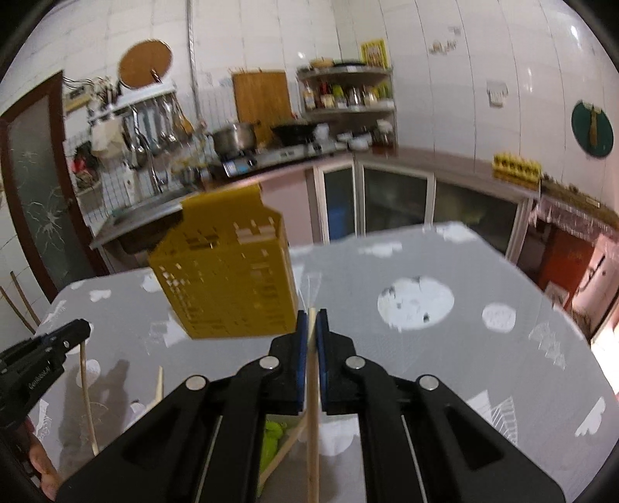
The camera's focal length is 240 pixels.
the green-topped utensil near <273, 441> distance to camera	16.1 centimetres
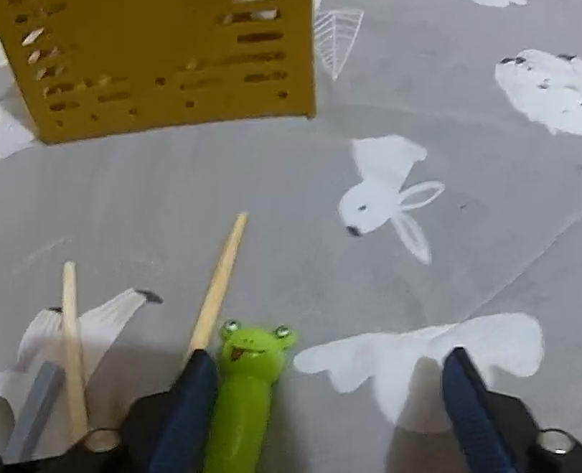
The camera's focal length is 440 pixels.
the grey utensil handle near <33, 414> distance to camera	11.8 centimetres
